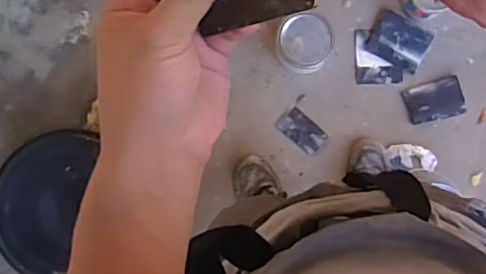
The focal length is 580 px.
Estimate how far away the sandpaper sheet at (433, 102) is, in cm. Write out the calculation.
Edge pixels: (405, 109), (462, 91)
True span ≈ 14.7 cm
Span in the image = √((462 - 405)² + (109 - 91)²) = 60 px
Distance = focal length × true span / span in the image = 580 × 14.7 / 60 = 142.1 cm
